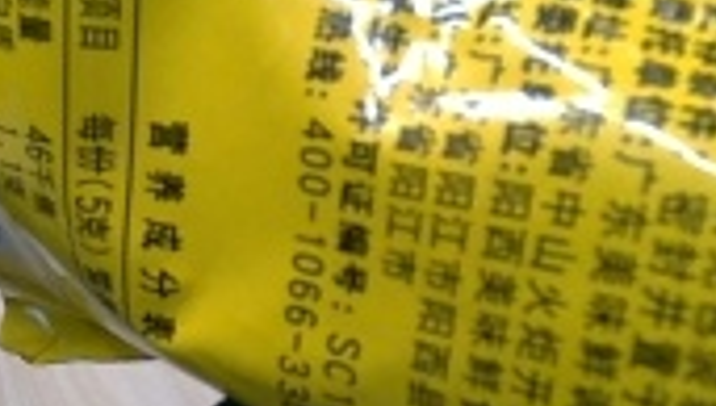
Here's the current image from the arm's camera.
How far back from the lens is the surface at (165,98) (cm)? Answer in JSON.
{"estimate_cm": 7.1}
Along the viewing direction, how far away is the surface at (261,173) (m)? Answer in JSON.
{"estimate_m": 0.064}
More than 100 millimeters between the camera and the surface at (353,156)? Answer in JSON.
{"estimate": false}
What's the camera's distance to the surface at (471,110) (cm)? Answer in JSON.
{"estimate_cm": 5.9}
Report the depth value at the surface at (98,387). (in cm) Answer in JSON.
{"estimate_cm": 30.8}
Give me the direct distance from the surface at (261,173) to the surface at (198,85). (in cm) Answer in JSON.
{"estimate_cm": 0.8}
